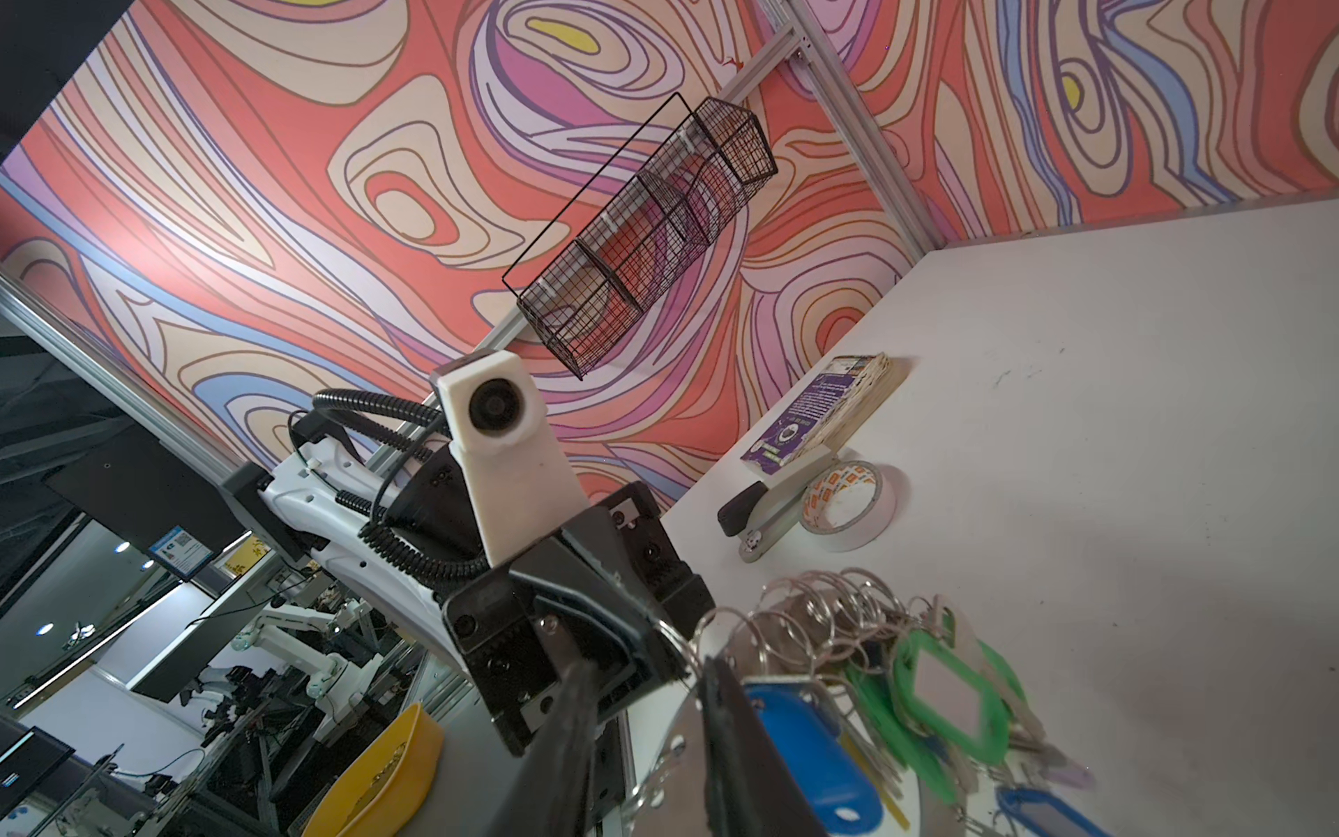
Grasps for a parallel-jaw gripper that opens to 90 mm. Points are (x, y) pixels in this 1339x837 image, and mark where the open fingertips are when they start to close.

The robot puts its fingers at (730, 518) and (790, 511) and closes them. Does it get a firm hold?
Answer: Yes

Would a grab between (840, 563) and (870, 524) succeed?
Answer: No

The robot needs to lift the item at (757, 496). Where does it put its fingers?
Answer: [[804, 548], [829, 511]]

